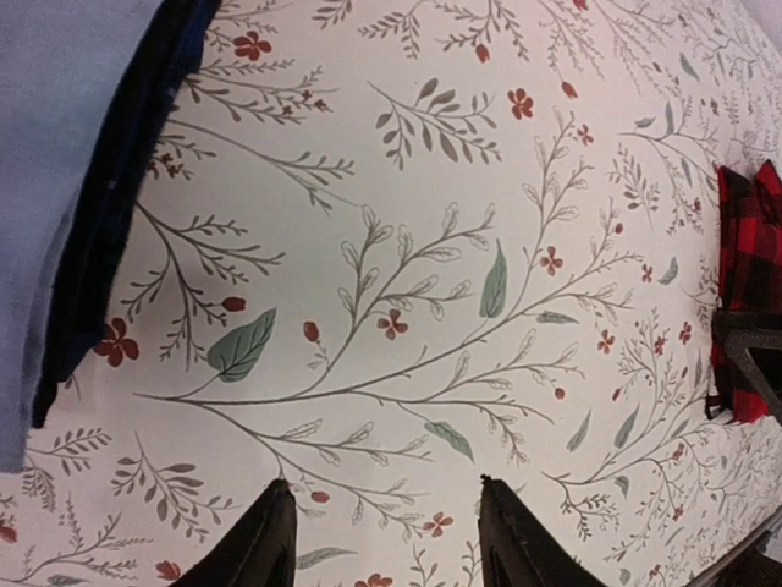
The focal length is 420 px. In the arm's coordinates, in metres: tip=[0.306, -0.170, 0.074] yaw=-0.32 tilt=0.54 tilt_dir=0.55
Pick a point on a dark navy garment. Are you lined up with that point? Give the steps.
Dark navy garment: at (169, 54)
Going straight down, the gripper lands at: (324, 412)
Error right in the image ≈ -0.061 m
Error up in the image ≈ 0.135 m
Image right, in the arm's axes = (cos(yaw), sin(yaw)) = (cos(-0.32), sin(-0.32)) = (0.949, -0.315)
Image up, in the arm's axes = (-sin(yaw), cos(yaw)) = (0.315, 0.949)
Move = error right × image right + error up × image up = -0.061 × (0.949, -0.315) + 0.135 × (0.315, 0.949) = (-0.015, 0.147) m
Goal = tip + move = (0.306, -0.170) + (-0.015, 0.147) = (0.291, -0.023) m
Distance to move = √((-0.015)² + 0.147²) = 0.148 m
Lined up (within 0.02 m)? 0.148 ≥ 0.02, so no
